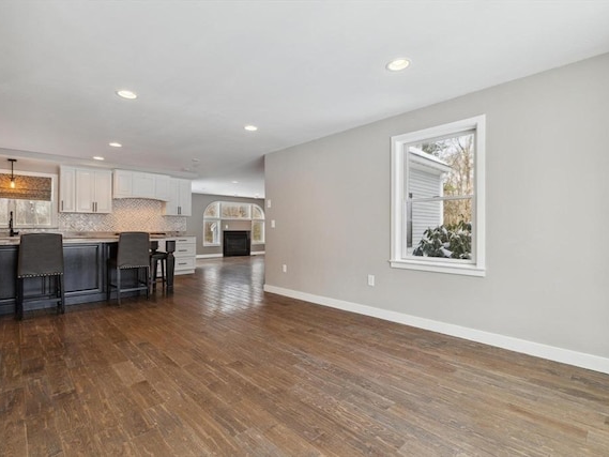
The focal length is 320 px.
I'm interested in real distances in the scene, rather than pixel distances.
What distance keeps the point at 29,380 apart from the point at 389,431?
2.47 m

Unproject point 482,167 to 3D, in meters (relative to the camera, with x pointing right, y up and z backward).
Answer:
(1.68, 0.58, -3.07)

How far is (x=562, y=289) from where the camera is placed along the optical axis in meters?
2.66

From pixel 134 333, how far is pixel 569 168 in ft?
14.0

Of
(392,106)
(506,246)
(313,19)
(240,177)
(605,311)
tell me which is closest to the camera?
(313,19)

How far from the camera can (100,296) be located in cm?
481

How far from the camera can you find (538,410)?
197 centimetres

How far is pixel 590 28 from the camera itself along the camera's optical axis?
2.16 m

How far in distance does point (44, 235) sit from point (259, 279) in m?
3.79

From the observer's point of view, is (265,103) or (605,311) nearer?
(605,311)

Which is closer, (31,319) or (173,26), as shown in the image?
(173,26)

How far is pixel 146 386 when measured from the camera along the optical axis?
221 cm

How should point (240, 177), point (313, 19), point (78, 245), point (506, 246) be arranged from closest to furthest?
point (313, 19)
point (506, 246)
point (78, 245)
point (240, 177)

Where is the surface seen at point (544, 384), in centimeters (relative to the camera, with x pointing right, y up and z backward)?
(169, -110, -229)

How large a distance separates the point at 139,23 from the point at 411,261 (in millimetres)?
3245

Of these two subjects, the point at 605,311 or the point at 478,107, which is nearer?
the point at 605,311

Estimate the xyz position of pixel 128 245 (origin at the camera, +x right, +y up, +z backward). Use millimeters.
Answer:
(-2501, -244, -4592)

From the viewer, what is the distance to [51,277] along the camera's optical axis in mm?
4361

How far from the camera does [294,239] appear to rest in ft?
16.9

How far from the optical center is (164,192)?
762 cm

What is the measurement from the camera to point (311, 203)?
4.86 metres

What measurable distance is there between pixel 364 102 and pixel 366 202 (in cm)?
124

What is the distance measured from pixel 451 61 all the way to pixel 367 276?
2.49 meters
